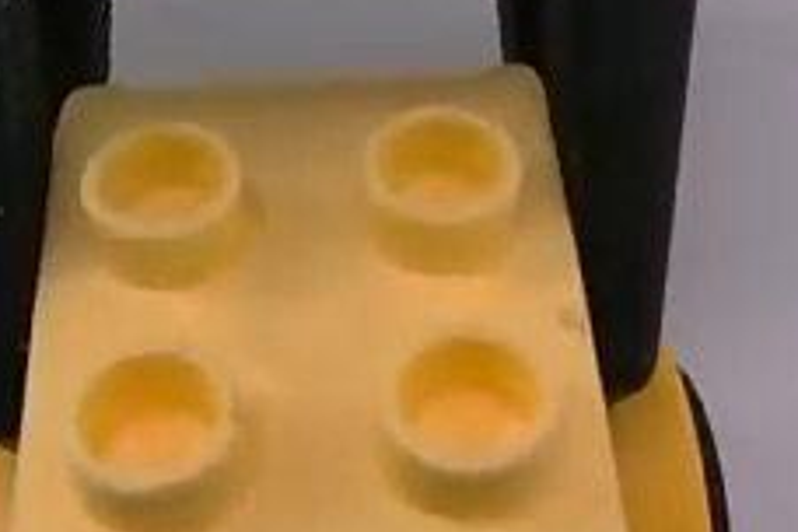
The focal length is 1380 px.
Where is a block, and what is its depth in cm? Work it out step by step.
Pixel: (316, 467)
Endpoints: (27, 416), (600, 387)
Apparent size = √((600 - 27)² + (416 - 387)²) = 574 px
Physical size ≈ 3.2 cm
Depth = focal length · physical size / apparent size = 1380 · 3.2 / 574 = 7.7 cm
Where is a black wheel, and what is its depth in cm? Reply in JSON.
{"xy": [705, 435], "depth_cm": 10.7}
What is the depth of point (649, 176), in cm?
8.5
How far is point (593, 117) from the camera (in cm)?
8.4
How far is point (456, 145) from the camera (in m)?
0.09
